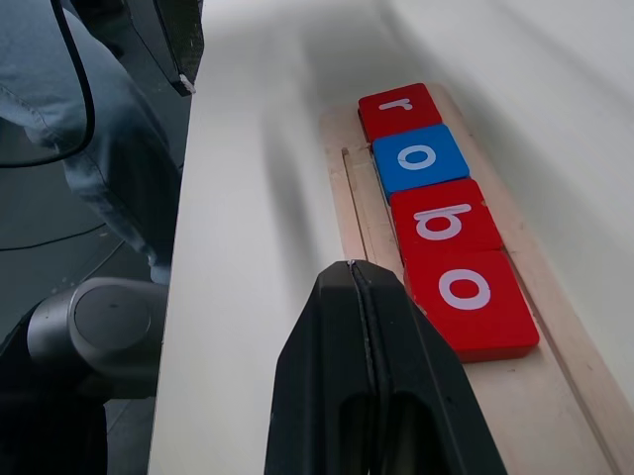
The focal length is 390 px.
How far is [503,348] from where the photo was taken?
10.6cm

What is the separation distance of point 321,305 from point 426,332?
0.062 feet

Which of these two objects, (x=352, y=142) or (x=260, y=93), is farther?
(x=260, y=93)

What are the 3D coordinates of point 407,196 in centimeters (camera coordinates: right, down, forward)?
(3.4, -1.5, 14.3)

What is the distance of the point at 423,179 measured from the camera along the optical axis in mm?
145

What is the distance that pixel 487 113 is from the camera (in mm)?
176

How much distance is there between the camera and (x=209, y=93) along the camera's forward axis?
23.1 centimetres

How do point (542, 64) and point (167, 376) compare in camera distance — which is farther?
point (542, 64)

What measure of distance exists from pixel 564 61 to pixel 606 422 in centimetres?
16.4

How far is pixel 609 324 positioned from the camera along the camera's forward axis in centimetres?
11.5

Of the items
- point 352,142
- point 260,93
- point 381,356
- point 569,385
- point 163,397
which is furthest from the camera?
point 260,93

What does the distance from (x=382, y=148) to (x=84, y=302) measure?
23.5 cm

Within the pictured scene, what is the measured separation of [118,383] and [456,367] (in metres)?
0.29

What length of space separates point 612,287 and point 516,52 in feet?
0.44

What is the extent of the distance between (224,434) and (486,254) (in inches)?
3.88

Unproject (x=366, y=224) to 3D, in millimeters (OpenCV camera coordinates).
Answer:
(20, -5, 147)

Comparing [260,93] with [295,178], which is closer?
[295,178]

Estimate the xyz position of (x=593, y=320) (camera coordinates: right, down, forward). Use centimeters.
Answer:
(8.4, 2.5, 11.6)

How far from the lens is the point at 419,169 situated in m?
0.15

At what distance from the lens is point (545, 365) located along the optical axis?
108 mm

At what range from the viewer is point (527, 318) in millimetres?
108

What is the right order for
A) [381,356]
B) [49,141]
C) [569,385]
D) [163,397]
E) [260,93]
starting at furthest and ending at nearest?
[49,141], [260,93], [163,397], [569,385], [381,356]

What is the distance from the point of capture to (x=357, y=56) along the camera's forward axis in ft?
0.73
